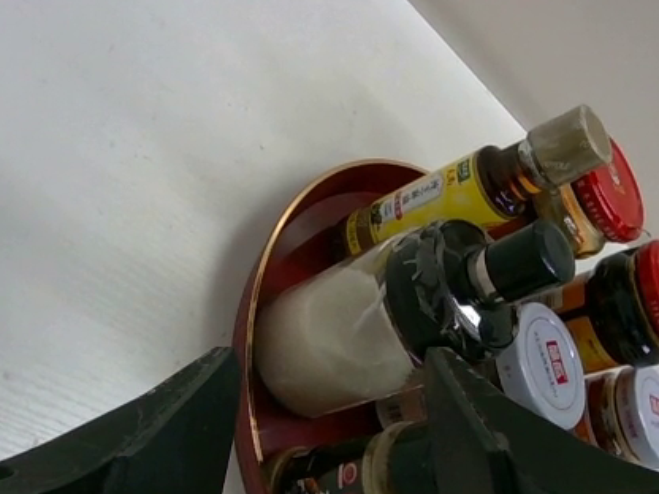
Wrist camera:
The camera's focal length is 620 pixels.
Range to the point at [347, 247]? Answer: About 33.6 centimetres.
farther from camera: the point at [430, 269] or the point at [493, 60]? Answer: The point at [493, 60].
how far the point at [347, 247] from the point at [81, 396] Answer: About 15.7 centimetres.
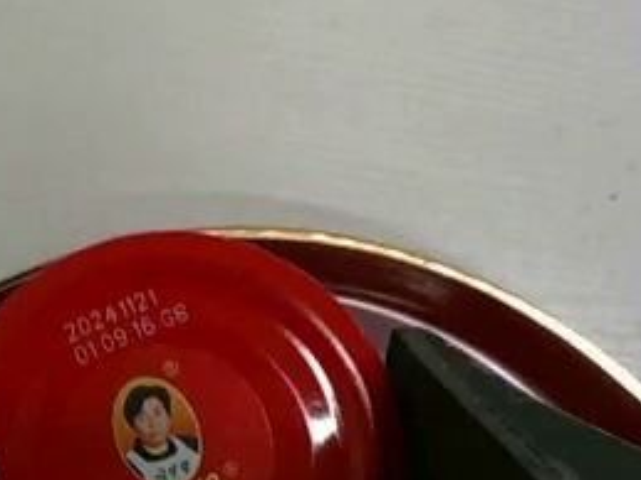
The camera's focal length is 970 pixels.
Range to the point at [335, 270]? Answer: About 27.1 centimetres.
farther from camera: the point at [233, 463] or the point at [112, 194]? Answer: The point at [112, 194].
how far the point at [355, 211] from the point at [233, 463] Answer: About 17.1 centimetres.
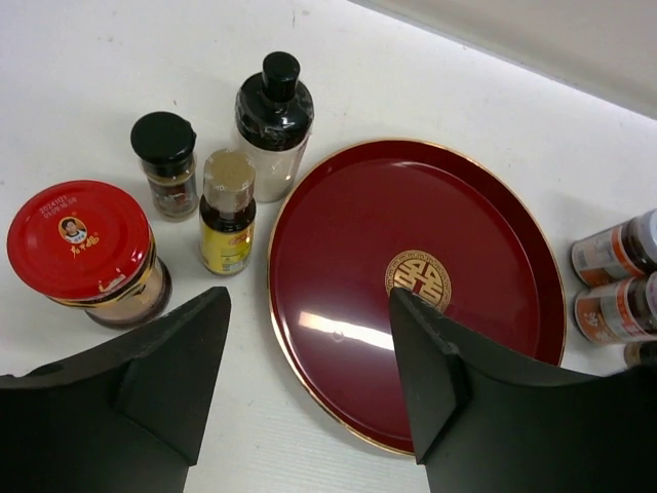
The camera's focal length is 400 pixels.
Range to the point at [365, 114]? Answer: About 44.6 centimetres.
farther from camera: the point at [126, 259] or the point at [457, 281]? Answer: The point at [457, 281].
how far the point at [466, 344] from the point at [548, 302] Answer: About 38.0 centimetres.
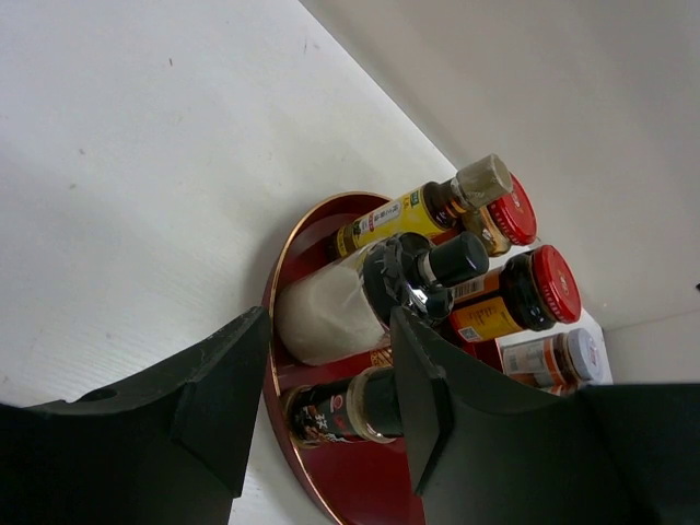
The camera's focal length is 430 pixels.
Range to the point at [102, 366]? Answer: About 21.7 centimetres.
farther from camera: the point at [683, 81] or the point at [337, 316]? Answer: The point at [683, 81].
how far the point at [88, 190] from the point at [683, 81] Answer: About 61.7 centimetres.
